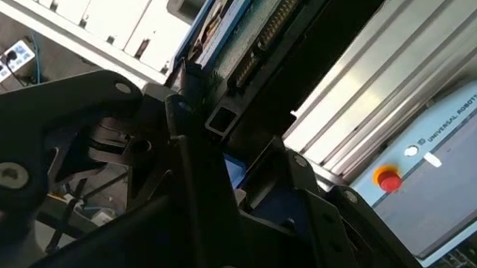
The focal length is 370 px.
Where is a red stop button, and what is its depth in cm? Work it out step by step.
Pixel: (389, 180)
Edge pixels: (382, 171), (395, 189)
Size in the image = sqrt((395 - 382)^2 + (189 - 171)^2) = 22 px
Real size ≈ 3.0 cm
Distance from the camera = focal length * real size / size in the image = 370 * 3.0 / 22 = 50.5 cm
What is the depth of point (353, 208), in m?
0.114
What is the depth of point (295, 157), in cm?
12.5
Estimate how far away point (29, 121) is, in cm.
8.2
